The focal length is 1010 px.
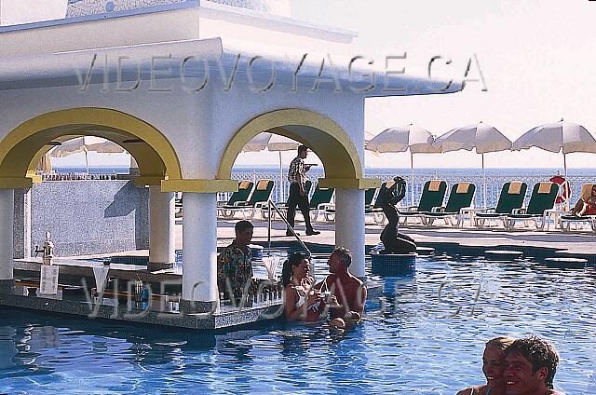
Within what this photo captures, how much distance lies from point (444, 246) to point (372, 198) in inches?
272

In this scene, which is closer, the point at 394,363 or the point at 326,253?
the point at 394,363

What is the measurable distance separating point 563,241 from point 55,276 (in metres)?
11.7

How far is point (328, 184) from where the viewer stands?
13805 mm

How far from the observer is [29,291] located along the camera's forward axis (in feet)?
43.7

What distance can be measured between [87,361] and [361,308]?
3.53 m

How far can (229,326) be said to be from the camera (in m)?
11.3

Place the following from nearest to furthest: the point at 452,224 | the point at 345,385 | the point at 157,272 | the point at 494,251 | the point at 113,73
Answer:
the point at 345,385 → the point at 113,73 → the point at 157,272 → the point at 494,251 → the point at 452,224

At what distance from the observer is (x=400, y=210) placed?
1032 inches

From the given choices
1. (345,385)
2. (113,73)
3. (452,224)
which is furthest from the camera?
(452,224)

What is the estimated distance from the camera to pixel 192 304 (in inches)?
445

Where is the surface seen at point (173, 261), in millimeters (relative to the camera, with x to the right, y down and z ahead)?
(-1927, 989, 15711)

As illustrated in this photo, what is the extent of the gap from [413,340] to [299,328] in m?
1.45

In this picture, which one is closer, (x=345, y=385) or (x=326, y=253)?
(x=345, y=385)

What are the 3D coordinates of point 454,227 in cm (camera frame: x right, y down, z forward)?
(389, 75, 2512)

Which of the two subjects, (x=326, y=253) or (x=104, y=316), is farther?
(x=326, y=253)

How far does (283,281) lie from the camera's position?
11.9 metres

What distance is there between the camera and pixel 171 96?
1129 centimetres

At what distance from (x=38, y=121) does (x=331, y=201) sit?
53.2 ft

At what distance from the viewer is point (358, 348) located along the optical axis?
34.0 feet

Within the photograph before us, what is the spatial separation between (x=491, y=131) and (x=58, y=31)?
56.7ft

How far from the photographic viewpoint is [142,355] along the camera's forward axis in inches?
399

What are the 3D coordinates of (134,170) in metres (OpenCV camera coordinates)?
(-3.29, -0.55, 20.38)
